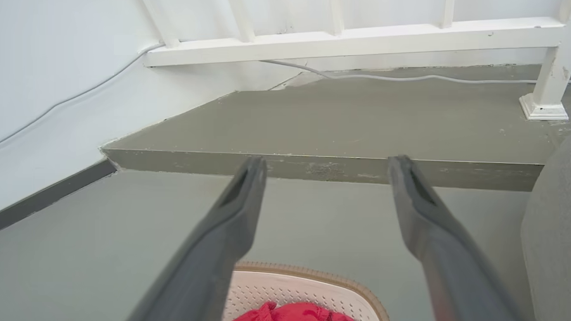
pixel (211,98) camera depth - 88 cm
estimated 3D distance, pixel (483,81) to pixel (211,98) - 69 cm
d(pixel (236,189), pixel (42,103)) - 82 cm
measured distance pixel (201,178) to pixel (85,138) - 31 cm
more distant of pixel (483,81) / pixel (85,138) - pixel (85,138)
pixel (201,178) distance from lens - 77 cm
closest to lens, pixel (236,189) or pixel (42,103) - pixel (236,189)
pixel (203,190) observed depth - 74 cm
